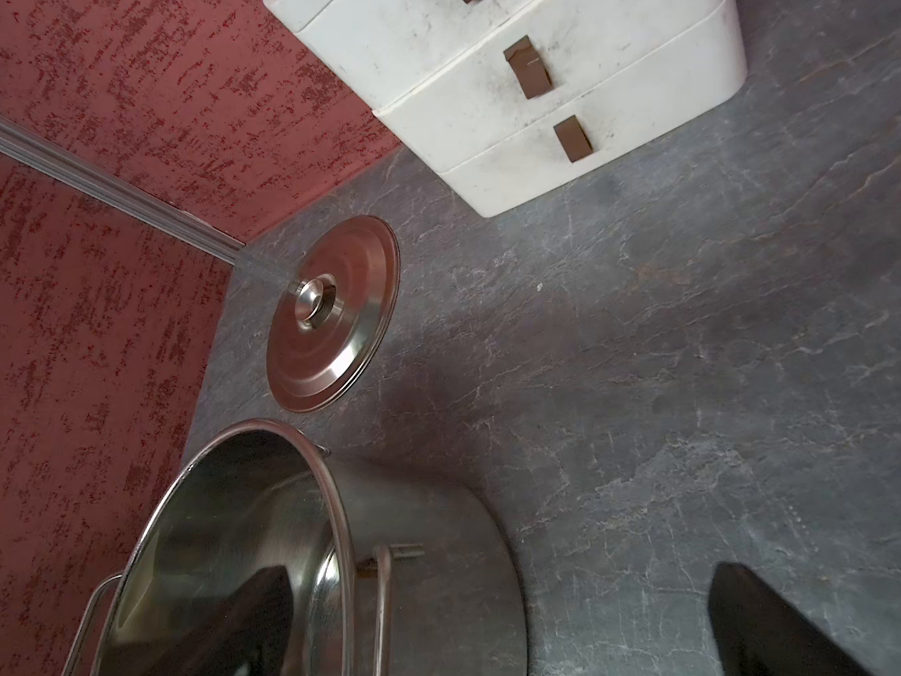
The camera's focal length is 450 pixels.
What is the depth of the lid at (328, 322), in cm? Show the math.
Physical size ≈ 26.0 cm
Edges: (279, 404), (388, 225)
Apparent size = √((388 − 279)² + (404 − 225)²) = 210 px
Depth = focal length × physical size / apparent size = 450 × 26.0 / 210 = 55.7 cm
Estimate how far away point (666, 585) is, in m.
0.280
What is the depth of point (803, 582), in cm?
24.4
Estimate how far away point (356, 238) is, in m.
0.613
